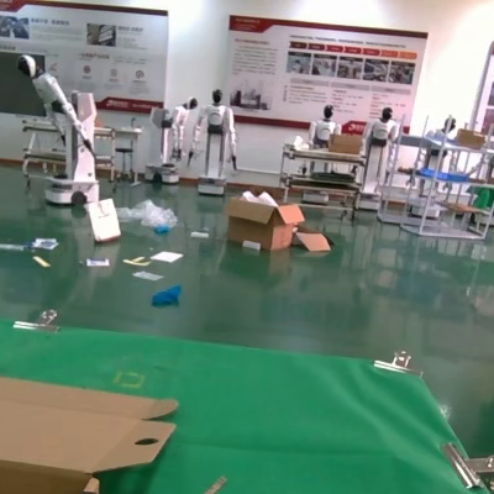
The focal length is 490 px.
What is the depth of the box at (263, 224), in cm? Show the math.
Physical span ≈ 62.7 cm
Edge pixels: (228, 220), (293, 229)
Span in the image = √((293 - 228)² + (229 - 220)²) = 66 px
Distance = focal length · physical span / span in the image = 490 · 62.7 / 66 = 465.5 cm
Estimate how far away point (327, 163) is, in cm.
655.0
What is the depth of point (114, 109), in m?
6.519
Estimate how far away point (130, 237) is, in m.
4.441
